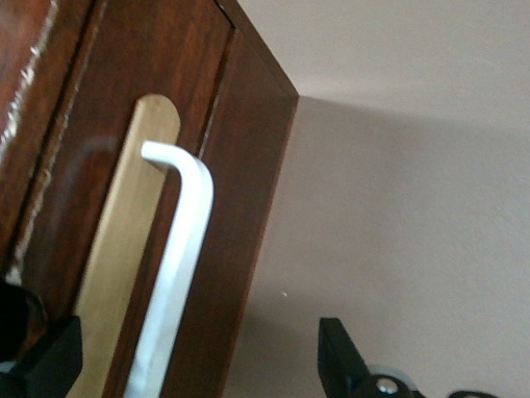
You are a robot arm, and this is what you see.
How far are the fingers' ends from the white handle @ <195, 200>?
2.4 in

